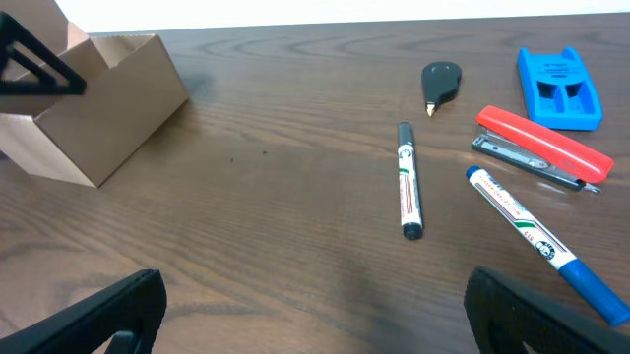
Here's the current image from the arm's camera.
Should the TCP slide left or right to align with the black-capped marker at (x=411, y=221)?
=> Right, no doubt.
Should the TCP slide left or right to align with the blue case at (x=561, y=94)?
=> Right, no doubt.
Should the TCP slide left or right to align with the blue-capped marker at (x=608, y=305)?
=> Right, no doubt.
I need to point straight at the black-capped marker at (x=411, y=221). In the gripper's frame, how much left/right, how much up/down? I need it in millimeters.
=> Go 77 mm to the right and 64 mm down.
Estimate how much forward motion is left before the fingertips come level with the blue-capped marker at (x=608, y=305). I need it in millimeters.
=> Approx. 67 mm.
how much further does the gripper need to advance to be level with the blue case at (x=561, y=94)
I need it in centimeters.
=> About 24 cm along the axis.
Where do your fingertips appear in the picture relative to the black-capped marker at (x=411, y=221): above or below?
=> In the picture, the fingertips are below the black-capped marker at (x=411, y=221).
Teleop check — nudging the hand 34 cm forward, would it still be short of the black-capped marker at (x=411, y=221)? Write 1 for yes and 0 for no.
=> 0
